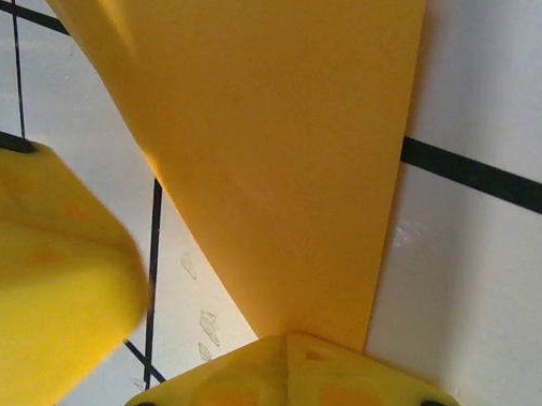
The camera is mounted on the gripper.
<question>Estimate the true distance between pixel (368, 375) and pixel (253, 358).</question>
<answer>Around 2.1 centimeters, point to point.</answer>
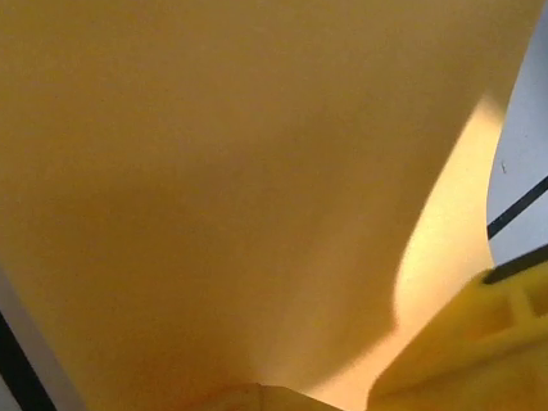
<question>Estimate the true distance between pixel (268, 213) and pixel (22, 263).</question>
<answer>Around 4.3 centimeters, point to point.</answer>
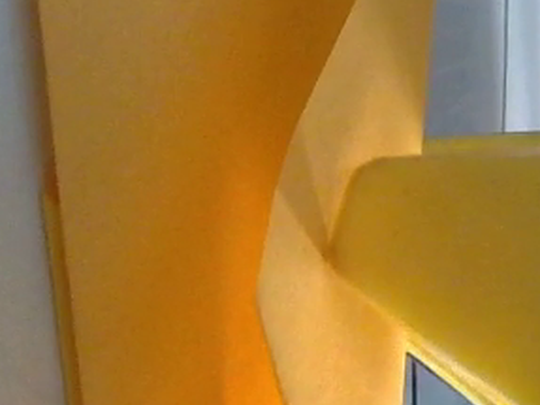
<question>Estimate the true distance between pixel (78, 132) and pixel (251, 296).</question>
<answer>Around 4.5 centimeters, point to point.</answer>
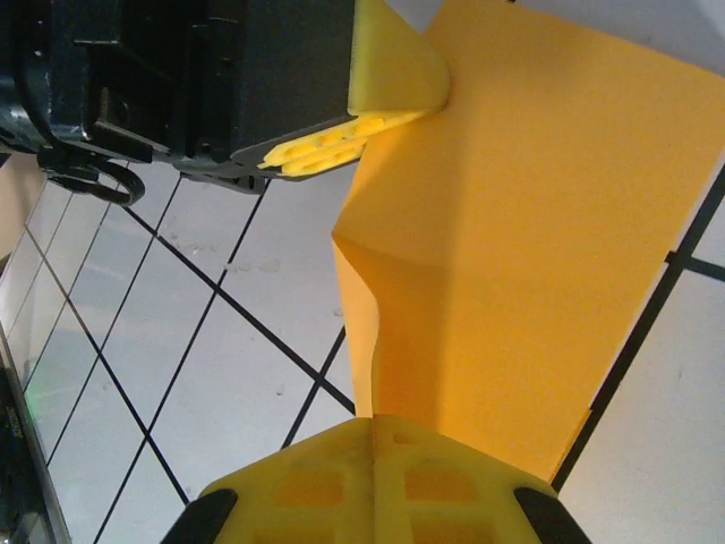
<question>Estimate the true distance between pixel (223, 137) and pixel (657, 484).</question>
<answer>Around 15.6 centimeters, point to point.</answer>
